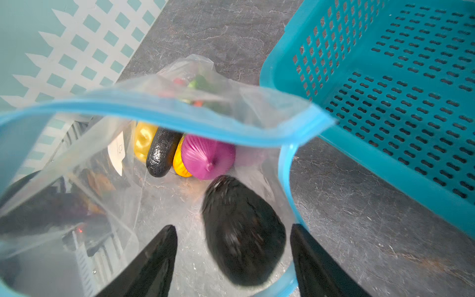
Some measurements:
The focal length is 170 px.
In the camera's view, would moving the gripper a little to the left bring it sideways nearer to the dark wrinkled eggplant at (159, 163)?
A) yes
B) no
A)
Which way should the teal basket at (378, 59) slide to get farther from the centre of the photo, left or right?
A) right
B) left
A)
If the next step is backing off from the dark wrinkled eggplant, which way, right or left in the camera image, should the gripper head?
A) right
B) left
A)
